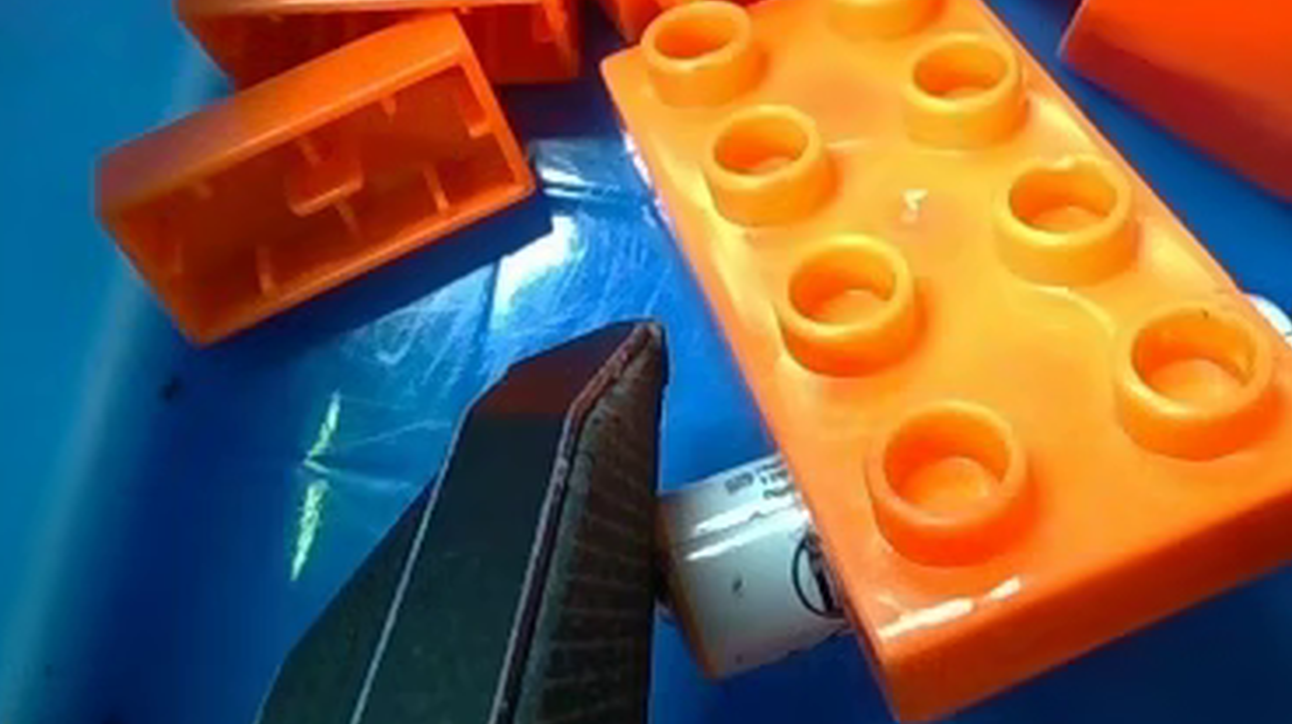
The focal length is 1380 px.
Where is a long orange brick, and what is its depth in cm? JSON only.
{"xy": [982, 358], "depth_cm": 8.9}
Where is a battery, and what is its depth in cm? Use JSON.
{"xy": [758, 568], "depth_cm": 9.5}
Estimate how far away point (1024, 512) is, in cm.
8.2
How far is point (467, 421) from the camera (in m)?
0.082
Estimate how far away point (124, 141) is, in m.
0.117
